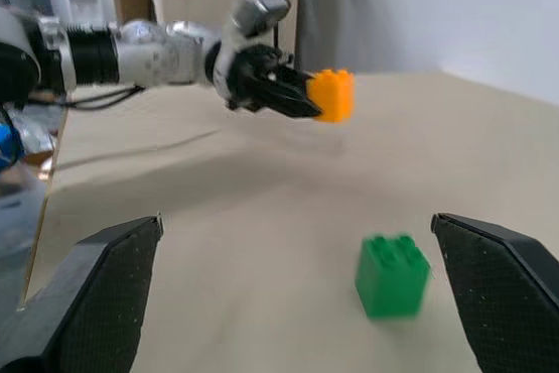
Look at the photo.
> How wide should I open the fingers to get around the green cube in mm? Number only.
44
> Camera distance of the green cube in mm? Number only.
217
